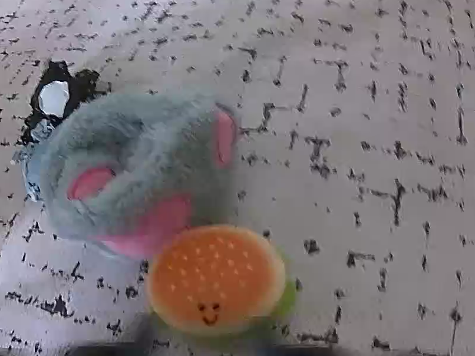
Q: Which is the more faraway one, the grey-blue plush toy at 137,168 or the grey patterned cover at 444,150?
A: the grey patterned cover
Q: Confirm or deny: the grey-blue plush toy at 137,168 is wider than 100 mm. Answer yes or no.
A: no
